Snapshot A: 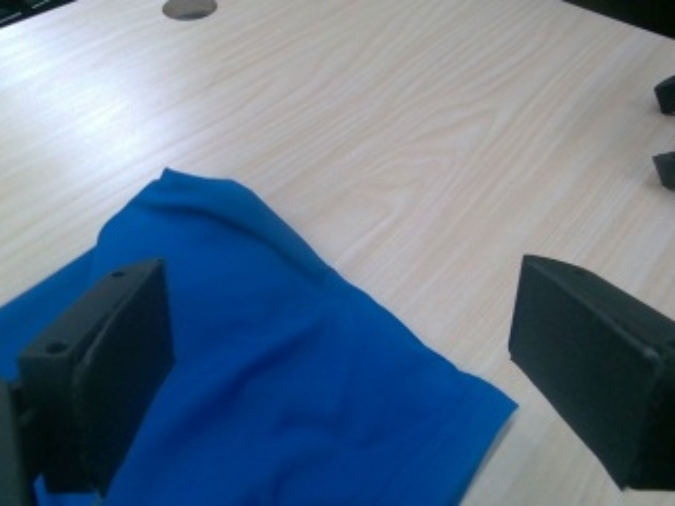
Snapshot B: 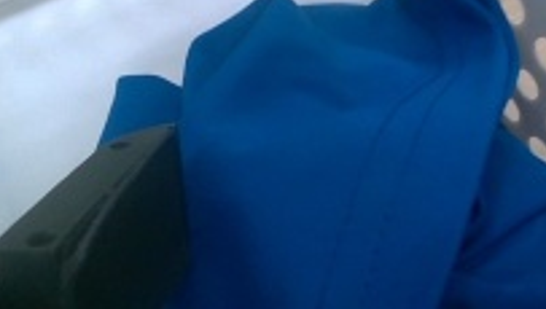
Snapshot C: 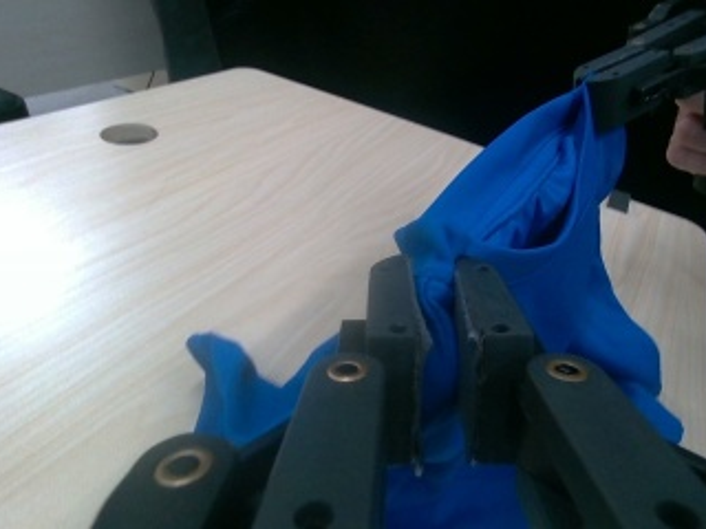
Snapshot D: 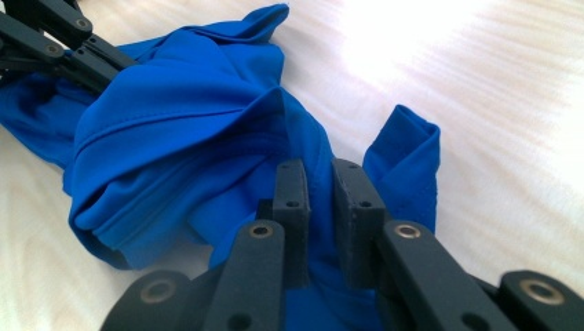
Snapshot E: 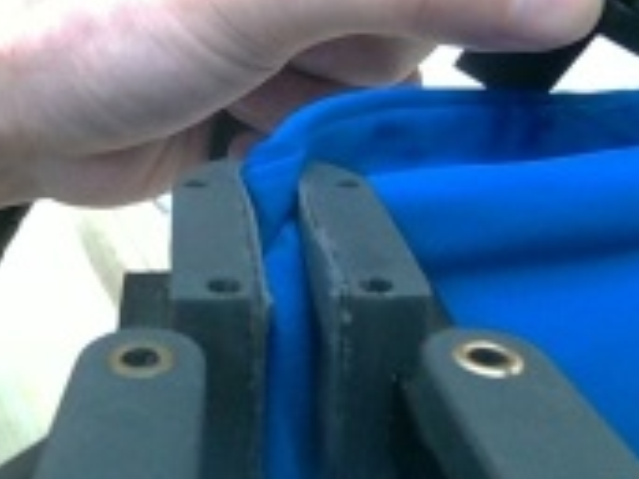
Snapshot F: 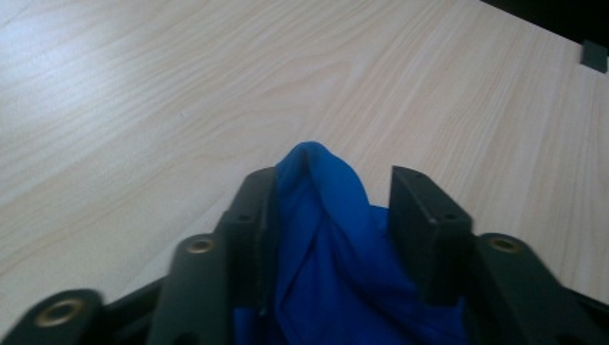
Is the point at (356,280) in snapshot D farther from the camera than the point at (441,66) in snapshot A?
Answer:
Nope.
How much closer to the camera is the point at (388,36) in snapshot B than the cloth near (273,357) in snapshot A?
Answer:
57 millimetres.
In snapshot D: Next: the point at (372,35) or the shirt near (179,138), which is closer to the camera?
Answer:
The shirt near (179,138).
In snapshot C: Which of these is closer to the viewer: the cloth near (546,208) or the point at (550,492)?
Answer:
The point at (550,492).
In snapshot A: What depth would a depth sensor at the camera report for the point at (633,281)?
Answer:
253 millimetres.
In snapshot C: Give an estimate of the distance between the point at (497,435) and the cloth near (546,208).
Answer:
103 millimetres.
